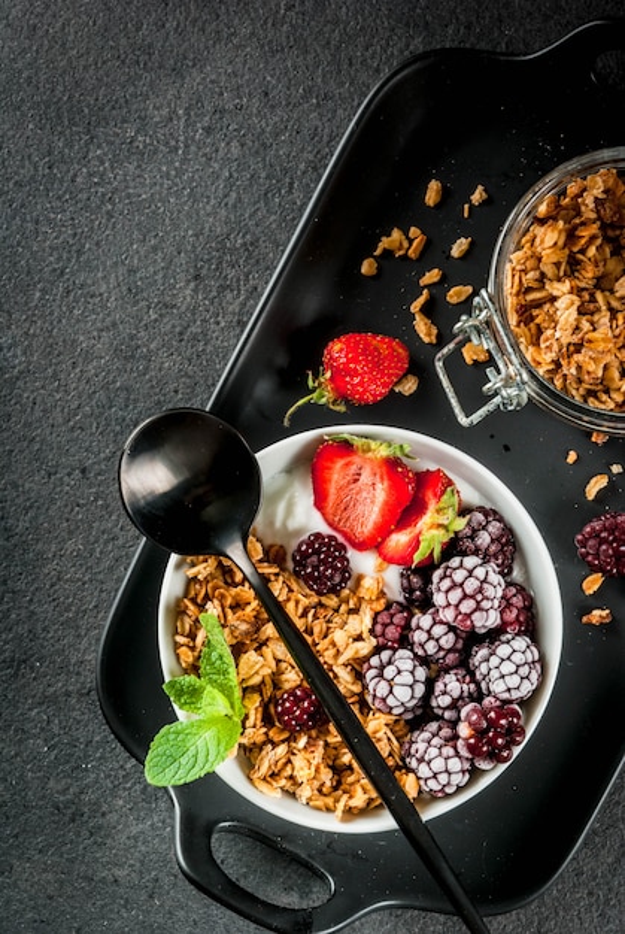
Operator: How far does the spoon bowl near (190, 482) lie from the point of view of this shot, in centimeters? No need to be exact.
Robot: about 51 centimeters
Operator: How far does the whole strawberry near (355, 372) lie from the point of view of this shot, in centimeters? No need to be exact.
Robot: about 52 centimeters
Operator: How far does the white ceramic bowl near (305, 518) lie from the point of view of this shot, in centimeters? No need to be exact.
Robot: about 54 centimeters
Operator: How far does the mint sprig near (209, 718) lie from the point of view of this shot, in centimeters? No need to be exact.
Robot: about 51 centimeters
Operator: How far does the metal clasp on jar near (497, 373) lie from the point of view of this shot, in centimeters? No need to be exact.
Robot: about 53 centimeters
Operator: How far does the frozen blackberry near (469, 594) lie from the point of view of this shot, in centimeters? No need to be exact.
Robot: about 51 centimeters
